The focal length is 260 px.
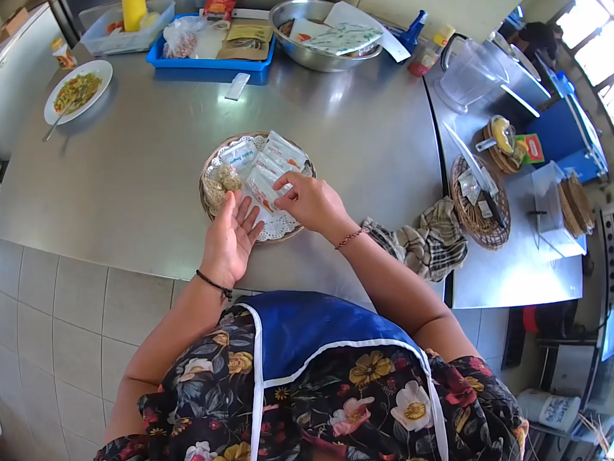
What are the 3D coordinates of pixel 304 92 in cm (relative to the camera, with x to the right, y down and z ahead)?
(0.0, -39.7, 68.8)

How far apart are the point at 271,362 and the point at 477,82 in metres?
0.923

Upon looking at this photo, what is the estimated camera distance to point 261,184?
1.432ft

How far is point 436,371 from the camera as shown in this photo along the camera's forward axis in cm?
20.8

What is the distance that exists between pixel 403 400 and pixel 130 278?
56.74 inches

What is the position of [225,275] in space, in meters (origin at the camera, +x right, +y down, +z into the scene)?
(-0.106, 0.059, 0.330)

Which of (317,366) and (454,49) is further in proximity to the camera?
(454,49)

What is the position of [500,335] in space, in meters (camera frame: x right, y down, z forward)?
(1.533, 0.777, 1.522)

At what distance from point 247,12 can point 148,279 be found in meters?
1.314

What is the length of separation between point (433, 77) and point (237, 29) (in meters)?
0.631

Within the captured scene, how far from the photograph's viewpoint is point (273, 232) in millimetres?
453

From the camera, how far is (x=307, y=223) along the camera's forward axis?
38.5 cm

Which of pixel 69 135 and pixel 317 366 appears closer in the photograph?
pixel 317 366

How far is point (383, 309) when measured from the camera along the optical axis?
0.367m

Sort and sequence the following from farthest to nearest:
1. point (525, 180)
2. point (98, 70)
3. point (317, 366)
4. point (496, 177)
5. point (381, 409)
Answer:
point (525, 180) > point (496, 177) > point (98, 70) > point (317, 366) > point (381, 409)

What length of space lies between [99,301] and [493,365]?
2.716m

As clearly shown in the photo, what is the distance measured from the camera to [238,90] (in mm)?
532

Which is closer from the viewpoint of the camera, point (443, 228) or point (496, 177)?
point (443, 228)

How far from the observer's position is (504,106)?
895mm

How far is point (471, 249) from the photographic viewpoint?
569 mm

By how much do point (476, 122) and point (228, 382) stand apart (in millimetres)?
1023

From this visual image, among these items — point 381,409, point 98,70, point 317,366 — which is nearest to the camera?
point 381,409

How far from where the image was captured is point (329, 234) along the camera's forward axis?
37.3 cm
